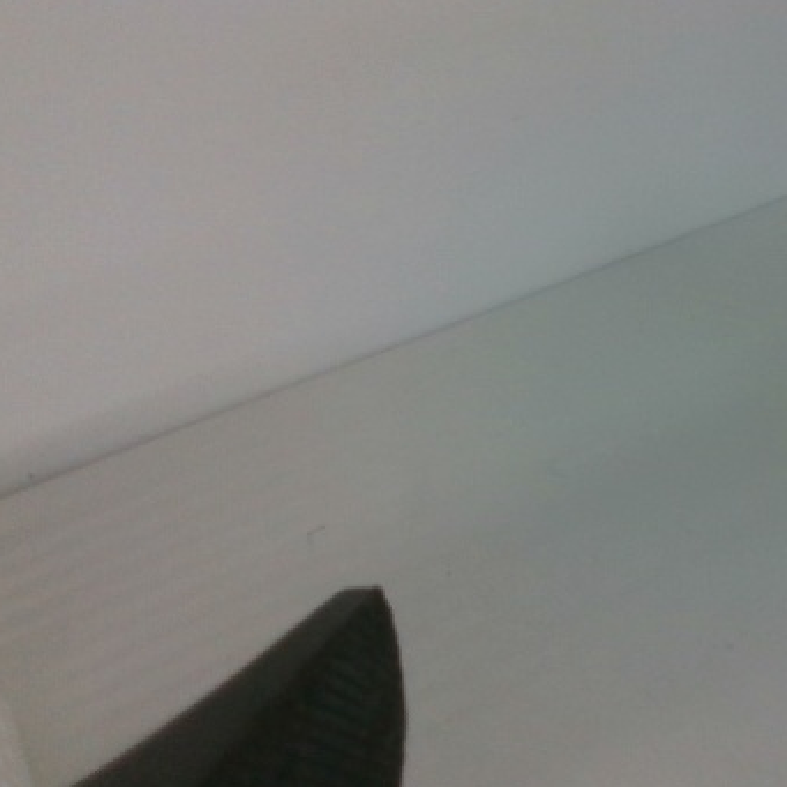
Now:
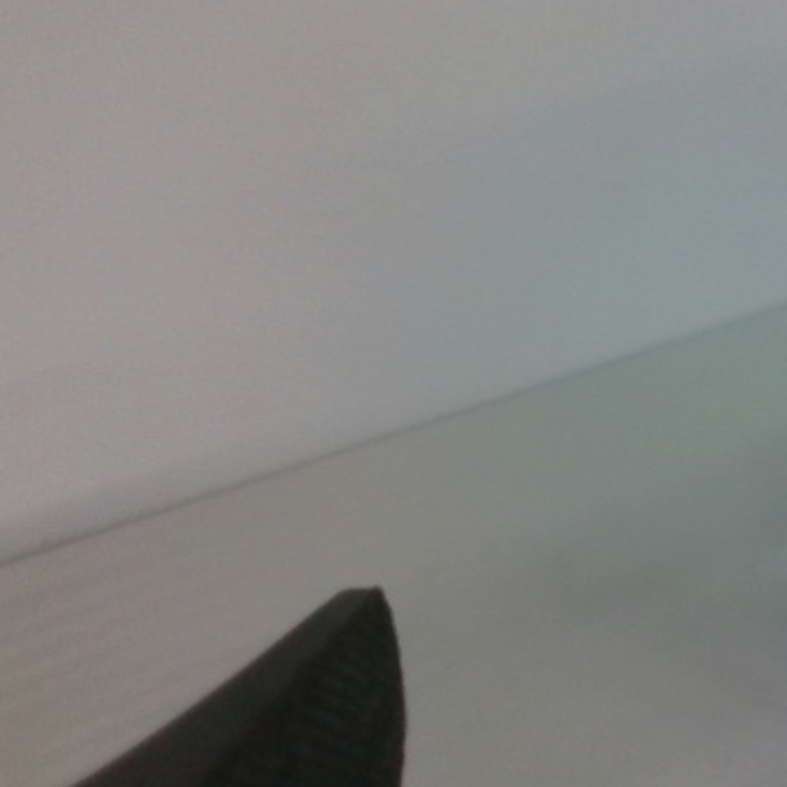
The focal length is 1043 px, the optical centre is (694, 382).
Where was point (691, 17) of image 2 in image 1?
out of view
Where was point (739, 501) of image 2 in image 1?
[728, 400]
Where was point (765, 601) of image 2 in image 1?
[757, 496]
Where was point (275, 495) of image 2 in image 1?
[261, 417]
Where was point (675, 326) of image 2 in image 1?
[656, 229]
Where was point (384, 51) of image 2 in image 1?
out of view
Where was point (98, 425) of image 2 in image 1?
[74, 355]
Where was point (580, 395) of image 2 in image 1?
[563, 303]
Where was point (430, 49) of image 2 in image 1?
out of view
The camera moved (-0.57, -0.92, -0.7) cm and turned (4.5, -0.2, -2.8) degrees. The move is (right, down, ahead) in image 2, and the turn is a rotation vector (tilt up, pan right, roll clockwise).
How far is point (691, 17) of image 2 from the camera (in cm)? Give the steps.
Same point in image 1: out of view, so can't triangulate
Estimated depth ~ 55.4 cm
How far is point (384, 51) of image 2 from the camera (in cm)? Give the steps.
Same point in image 1: out of view, so can't triangulate
Estimated depth ~ 49.4 cm
